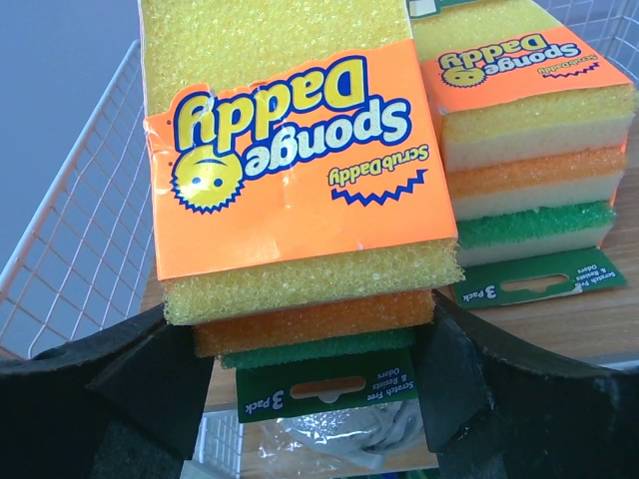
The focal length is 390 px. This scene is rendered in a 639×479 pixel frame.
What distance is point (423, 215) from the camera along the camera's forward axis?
91mm

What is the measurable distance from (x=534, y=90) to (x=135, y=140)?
19.0 centimetres

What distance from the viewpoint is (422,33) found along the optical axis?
191 millimetres

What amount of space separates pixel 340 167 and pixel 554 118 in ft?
0.32

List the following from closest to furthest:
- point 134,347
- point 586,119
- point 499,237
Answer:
point 134,347, point 586,119, point 499,237

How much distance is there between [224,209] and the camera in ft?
0.32

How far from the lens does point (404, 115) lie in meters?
0.10

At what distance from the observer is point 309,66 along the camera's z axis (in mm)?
101

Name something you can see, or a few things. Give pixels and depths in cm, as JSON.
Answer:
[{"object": "orange pack", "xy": [290, 170], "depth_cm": 9.6}]

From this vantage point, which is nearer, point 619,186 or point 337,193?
point 337,193

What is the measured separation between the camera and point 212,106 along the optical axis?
0.334ft

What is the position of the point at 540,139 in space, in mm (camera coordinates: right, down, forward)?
(82, -38, 149)

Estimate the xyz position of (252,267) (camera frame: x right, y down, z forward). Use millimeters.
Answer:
(-18, 7, 93)

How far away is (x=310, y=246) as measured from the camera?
0.09 meters

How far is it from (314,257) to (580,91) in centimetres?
12.5

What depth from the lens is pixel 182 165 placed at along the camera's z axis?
100 millimetres

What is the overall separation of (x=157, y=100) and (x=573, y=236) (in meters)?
0.17
